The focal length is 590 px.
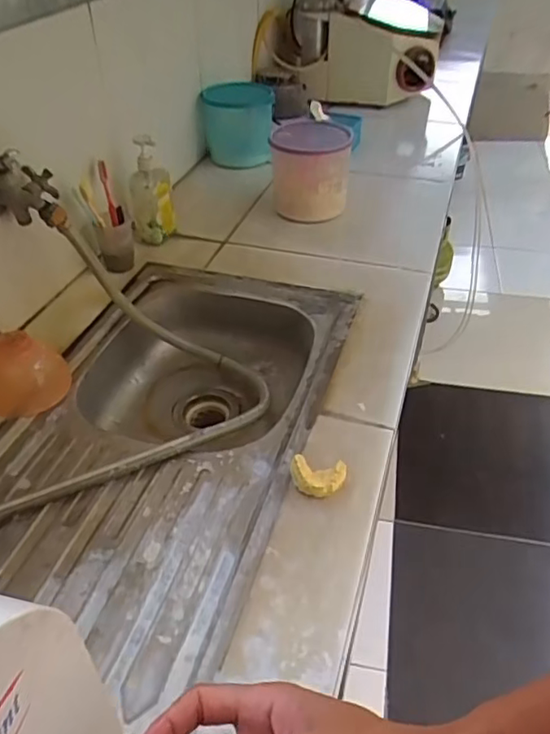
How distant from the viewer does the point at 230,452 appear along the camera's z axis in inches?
29.70

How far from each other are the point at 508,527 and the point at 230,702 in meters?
1.496

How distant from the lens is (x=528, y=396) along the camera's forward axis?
1.916 m

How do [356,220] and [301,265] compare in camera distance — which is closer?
[301,265]

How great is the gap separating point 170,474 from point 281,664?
0.891 feet

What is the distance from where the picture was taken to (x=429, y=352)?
2068 mm

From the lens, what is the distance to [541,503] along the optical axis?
65.60 inches

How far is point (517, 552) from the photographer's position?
1.567 m

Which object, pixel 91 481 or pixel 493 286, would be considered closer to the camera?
pixel 91 481

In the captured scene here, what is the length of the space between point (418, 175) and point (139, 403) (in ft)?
2.726

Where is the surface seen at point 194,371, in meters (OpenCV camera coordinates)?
(-0.140, 0.008, 1.028)

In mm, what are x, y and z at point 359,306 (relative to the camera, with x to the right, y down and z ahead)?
(139, -100, 970)

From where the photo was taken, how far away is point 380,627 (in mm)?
1391

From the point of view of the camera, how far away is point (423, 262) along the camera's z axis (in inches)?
56.47

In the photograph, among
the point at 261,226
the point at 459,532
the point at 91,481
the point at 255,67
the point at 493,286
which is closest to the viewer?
the point at 91,481

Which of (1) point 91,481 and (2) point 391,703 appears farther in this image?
(2) point 391,703

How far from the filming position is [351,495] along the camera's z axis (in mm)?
714

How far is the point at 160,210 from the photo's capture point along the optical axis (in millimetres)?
1085

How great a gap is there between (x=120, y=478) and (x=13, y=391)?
0.223m

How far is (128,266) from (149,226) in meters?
0.095

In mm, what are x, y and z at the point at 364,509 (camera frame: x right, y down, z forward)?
(106, 170, 700)

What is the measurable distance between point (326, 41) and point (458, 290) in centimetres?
121.3

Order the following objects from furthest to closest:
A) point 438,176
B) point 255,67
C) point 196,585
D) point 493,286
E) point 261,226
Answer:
point 493,286, point 255,67, point 438,176, point 261,226, point 196,585
